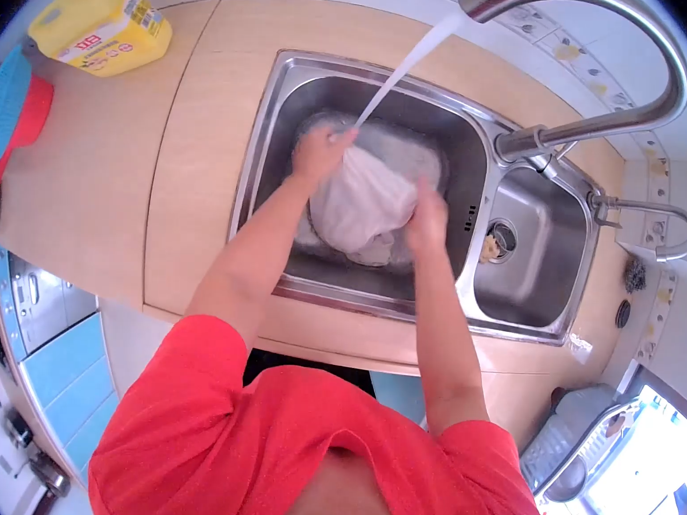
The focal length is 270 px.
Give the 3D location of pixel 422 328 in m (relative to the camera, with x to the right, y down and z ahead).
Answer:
(0.109, 0.096, 0.353)

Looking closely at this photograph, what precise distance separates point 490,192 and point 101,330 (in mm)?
2066

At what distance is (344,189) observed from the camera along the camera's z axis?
1.520ft

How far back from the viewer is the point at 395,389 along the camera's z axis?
0.906m

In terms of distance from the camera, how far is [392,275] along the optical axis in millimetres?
576

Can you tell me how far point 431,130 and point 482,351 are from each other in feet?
1.501

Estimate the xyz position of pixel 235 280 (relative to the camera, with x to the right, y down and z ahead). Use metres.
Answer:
(-0.120, 0.024, 0.284)

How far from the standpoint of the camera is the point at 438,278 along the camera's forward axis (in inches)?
13.99

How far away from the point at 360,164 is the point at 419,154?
179 mm

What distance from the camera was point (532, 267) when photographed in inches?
21.87

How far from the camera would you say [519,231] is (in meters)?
0.563

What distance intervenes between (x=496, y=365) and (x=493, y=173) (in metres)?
0.366

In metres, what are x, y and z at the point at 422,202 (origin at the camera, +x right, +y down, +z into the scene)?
(0.118, -0.083, 0.389)

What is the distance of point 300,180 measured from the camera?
381mm

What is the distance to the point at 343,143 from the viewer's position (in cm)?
42.6

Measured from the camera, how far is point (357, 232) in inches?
18.88
